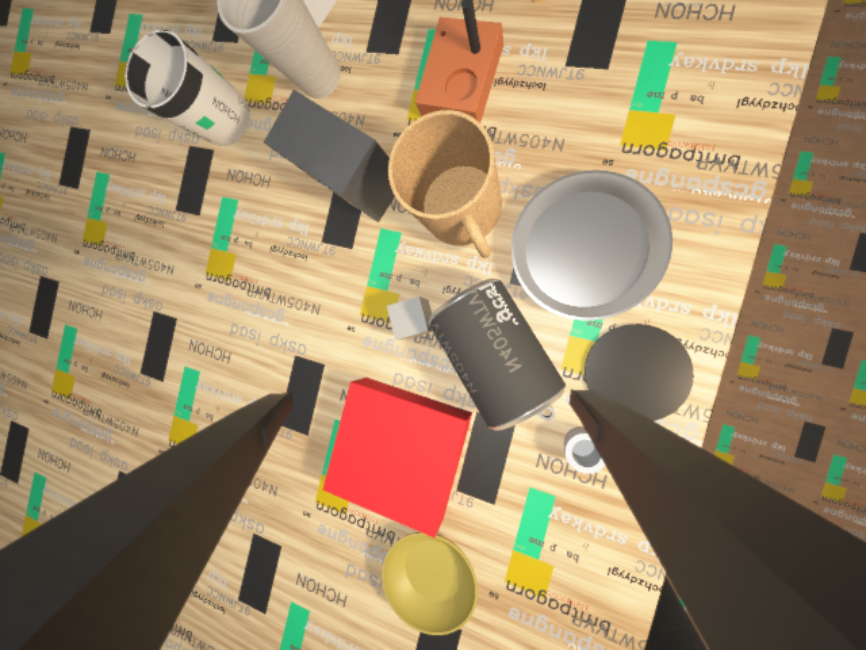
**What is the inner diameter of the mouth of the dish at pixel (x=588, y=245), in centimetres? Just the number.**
12.4

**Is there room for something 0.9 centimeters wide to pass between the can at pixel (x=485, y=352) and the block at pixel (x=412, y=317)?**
no

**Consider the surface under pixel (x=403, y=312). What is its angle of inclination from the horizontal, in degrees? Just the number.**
0

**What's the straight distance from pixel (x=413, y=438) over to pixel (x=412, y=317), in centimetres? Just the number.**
11.0

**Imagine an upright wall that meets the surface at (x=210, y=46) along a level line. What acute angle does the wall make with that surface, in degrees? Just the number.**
90

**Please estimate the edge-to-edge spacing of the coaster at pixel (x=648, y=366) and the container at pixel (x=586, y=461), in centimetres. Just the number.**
2.1

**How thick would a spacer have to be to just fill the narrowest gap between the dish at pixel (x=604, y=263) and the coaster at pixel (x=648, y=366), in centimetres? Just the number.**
1.8

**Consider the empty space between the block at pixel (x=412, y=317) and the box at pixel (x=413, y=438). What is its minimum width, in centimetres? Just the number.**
5.0

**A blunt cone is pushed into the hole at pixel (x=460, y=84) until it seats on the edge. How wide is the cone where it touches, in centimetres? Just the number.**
3.0

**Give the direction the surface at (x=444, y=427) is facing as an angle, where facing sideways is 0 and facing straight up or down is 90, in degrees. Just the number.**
90

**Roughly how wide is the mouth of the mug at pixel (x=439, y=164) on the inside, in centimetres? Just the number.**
7.5

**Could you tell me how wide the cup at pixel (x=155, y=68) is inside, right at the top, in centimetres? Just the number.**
7.0

